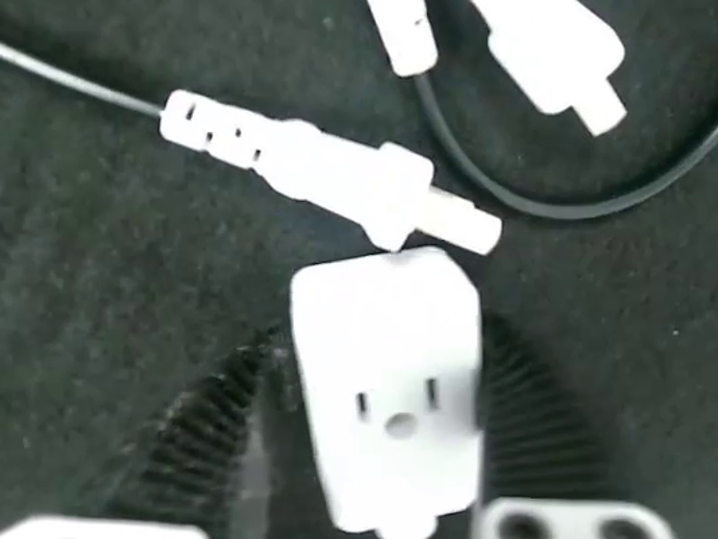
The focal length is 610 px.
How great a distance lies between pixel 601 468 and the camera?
0.286 feet

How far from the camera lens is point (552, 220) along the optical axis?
0.413 feet

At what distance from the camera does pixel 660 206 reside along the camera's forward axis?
13.0 cm

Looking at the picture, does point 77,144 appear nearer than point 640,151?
Yes

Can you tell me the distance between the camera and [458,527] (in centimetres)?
15.2

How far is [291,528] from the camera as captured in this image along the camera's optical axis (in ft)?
0.460

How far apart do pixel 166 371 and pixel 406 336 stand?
46 millimetres

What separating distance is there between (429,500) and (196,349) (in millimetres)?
55

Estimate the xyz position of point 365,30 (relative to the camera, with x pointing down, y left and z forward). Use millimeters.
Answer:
(-40, -1, 103)

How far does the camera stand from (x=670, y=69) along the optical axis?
0.118 metres

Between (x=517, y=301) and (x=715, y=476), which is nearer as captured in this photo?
(x=517, y=301)

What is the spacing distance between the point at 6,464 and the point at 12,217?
0.158 feet

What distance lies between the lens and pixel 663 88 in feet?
0.390

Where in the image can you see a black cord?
[582,204]

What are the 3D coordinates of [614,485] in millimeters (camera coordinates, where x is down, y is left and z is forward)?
(30, -35, 84)

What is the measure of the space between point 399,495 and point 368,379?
0.090ft

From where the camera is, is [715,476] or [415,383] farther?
[715,476]

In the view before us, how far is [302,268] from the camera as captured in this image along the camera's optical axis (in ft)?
0.381
